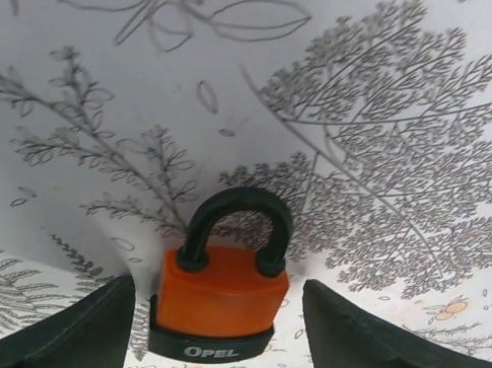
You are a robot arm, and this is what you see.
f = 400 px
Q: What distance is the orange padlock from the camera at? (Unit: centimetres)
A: 12.4 cm
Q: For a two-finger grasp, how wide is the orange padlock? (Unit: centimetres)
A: 4.2 cm
